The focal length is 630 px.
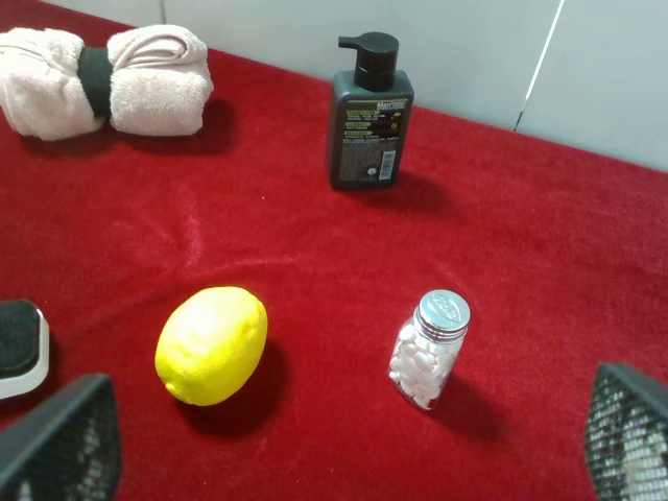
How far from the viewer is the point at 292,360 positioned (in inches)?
17.34

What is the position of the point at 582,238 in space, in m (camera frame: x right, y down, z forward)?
(0.215, -0.012, 0.557)

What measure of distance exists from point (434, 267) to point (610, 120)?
27.6cm

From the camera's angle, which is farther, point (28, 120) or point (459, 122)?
point (459, 122)

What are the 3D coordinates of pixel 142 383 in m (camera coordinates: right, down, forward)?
(-0.126, 0.086, 0.418)

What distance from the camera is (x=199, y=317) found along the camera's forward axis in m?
0.387

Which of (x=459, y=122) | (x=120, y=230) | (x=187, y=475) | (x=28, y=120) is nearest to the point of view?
(x=187, y=475)

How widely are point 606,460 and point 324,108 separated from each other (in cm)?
58.3

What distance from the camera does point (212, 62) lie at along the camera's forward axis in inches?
27.27

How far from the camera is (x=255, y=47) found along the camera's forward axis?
2.359 ft

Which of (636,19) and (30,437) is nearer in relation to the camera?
(30,437)

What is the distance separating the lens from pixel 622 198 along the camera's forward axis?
600 millimetres

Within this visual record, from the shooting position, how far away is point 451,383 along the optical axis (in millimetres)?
441

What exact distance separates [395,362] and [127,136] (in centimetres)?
33.9

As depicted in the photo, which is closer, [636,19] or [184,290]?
[184,290]

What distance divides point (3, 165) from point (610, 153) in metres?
0.582

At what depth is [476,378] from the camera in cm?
44.5

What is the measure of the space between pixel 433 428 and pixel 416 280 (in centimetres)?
12.8

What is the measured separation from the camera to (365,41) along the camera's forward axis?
487 millimetres

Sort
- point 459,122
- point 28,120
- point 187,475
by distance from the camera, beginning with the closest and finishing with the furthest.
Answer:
point 187,475 < point 28,120 < point 459,122

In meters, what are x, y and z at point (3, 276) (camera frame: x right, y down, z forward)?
(-0.242, 0.017, 0.468)

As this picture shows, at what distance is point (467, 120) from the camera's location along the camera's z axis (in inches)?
26.11

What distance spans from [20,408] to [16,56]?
1.000ft
